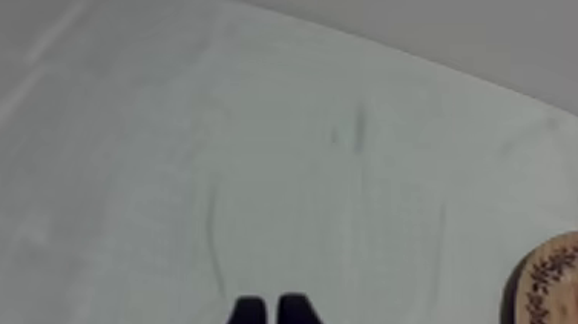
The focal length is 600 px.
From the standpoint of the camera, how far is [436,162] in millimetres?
521

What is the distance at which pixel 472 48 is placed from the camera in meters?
0.671

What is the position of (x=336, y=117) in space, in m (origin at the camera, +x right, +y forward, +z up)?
(0.042, 0.530, 0.040)

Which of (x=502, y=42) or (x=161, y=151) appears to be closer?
(x=161, y=151)

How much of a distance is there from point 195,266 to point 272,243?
58 mm

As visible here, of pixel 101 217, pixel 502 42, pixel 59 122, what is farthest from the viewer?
pixel 502 42

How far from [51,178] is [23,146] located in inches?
1.57

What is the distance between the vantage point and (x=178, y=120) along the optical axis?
0.462m

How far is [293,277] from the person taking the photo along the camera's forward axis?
0.377m

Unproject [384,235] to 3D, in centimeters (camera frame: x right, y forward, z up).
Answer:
(6.9, 42.6, -5.3)

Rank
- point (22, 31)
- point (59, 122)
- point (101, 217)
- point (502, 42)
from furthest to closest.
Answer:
point (502, 42) → point (22, 31) → point (59, 122) → point (101, 217)

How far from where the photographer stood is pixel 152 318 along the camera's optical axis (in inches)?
12.70

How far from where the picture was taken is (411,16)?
25.89 inches

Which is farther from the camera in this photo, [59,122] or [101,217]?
[59,122]

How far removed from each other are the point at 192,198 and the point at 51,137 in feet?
0.384

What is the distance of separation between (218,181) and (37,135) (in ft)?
0.454

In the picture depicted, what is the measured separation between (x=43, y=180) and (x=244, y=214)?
0.461 ft

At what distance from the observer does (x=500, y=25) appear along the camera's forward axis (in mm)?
653

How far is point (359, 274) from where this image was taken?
39.2cm

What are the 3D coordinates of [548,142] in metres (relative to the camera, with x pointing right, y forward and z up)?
(0.290, 0.619, 0.024)

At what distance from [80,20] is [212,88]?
157 millimetres

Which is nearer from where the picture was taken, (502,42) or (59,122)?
(59,122)

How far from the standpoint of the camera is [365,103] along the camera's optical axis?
1.839 feet
